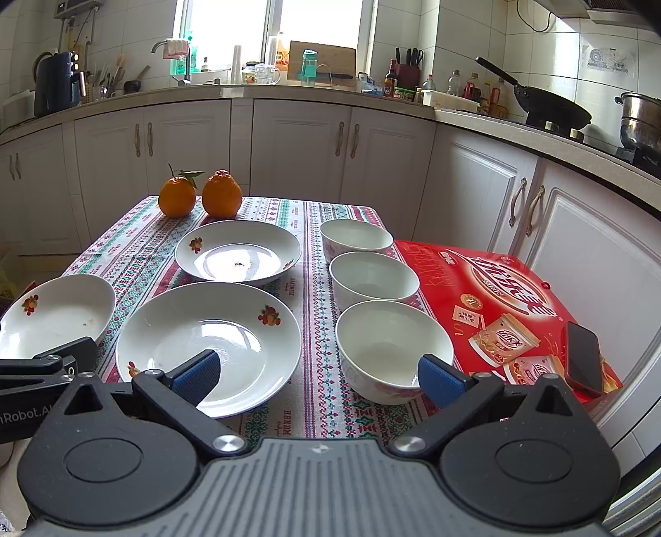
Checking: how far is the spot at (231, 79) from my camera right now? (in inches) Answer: About 49.9 inches.
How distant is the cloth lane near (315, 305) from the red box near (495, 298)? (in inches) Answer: Somewhere around 12.5 inches.
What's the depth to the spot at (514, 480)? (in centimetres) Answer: Its depth is about 3.9 centimetres.
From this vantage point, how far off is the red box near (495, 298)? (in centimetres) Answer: That's 46.5 centimetres.
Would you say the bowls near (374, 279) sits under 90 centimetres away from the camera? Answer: yes
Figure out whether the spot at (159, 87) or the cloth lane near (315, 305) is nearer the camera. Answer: The closer one is the cloth lane near (315, 305).
